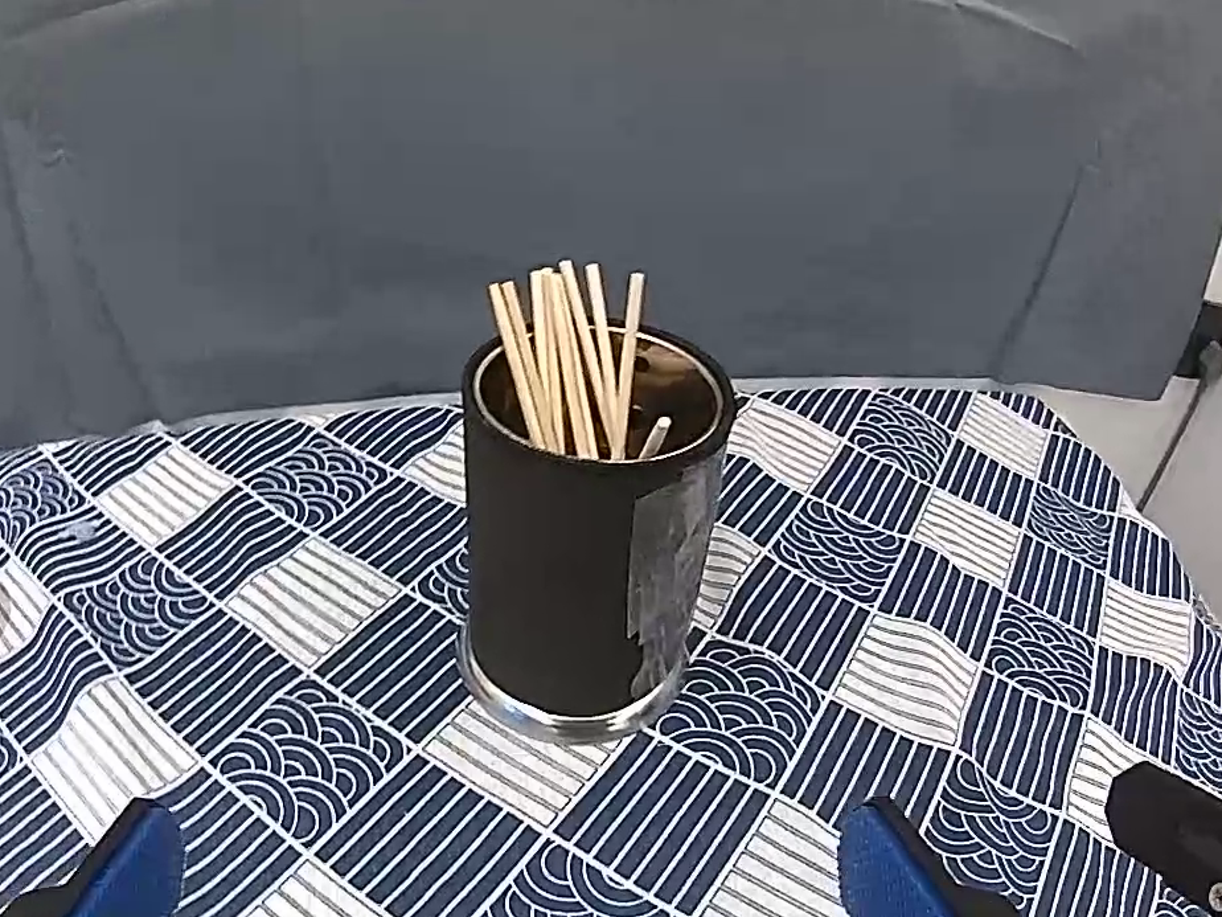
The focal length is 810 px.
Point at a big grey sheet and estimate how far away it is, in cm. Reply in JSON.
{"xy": [189, 58], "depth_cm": 37.1}
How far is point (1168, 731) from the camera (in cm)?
37.0
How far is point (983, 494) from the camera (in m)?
0.519
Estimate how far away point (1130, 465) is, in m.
0.680
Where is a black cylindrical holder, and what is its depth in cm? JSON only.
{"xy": [586, 555], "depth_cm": 30.1}
